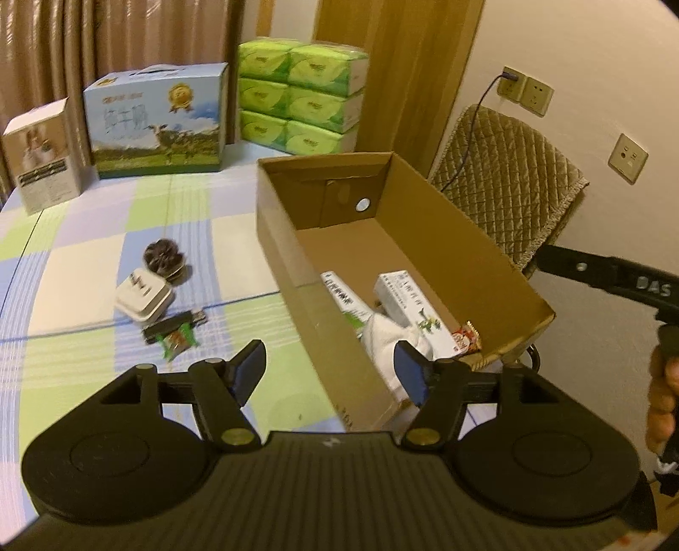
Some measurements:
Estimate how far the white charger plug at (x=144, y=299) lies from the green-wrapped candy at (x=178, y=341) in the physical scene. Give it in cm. The direct distance between the green-wrapped candy at (x=178, y=341) and the white charger plug at (x=144, y=299) works out to 6.5 cm.
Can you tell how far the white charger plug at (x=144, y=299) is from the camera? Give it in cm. The white charger plug at (x=144, y=299) has a depth from the camera of 31.8 cm.
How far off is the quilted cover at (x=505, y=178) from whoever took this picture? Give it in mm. In this image, the depth of the quilted cover at (x=505, y=178) is roughly 700 mm.
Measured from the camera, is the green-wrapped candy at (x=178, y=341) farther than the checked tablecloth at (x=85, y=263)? Nope
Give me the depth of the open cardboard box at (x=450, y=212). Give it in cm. Along the camera's viewing axis, the open cardboard box at (x=450, y=212) is 37.6 cm out.
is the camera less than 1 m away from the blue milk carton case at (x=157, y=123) Yep
